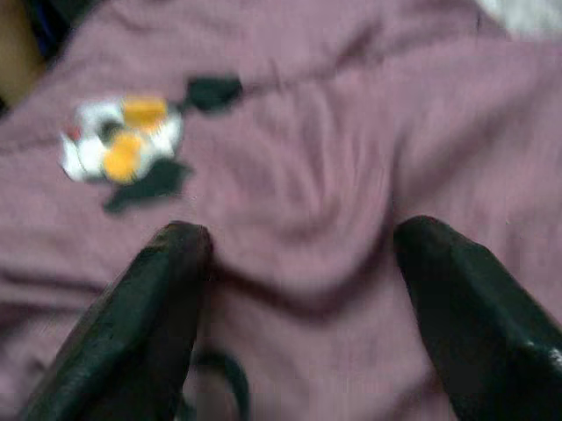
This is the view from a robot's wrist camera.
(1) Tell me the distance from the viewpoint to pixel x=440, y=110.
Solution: 4.6 in.
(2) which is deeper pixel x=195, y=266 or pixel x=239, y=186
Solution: Pixel x=239, y=186.
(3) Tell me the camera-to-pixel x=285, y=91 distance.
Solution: 6.0 in.
